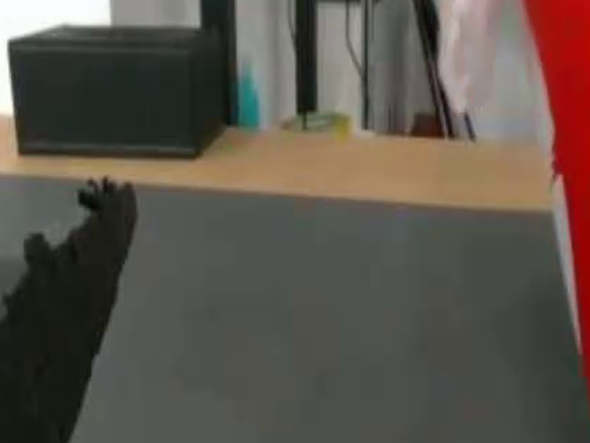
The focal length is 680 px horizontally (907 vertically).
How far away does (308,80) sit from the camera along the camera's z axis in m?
1.56

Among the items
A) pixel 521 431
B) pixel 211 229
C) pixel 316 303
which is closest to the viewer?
pixel 521 431

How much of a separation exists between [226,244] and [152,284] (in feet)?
0.26

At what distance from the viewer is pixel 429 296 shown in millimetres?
493

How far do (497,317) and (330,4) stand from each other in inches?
60.32

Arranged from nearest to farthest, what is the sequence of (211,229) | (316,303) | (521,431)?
1. (521,431)
2. (316,303)
3. (211,229)

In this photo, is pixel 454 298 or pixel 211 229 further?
pixel 211 229

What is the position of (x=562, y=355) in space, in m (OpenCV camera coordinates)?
(0.171, 0.064, 0.421)

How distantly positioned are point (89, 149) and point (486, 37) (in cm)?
55.8

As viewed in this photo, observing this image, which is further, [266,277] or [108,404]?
[266,277]

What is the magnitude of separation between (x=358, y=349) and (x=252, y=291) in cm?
10.2

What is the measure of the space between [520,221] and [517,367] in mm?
212

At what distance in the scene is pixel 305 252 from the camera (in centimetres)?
55.6

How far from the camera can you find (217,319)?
18.49 inches

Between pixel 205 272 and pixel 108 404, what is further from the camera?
pixel 205 272

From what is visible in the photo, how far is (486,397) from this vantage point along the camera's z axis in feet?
1.27

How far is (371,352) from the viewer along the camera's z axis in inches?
16.97

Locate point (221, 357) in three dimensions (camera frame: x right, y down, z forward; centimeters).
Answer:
(-4.4, 6.3, 43.0)

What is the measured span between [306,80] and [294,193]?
0.92 m

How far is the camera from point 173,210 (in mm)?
637

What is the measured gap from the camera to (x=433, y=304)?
1.577 feet

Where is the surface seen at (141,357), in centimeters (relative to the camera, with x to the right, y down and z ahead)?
(-9.4, 6.3, 43.3)

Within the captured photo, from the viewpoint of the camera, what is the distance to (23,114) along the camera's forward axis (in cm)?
77.6
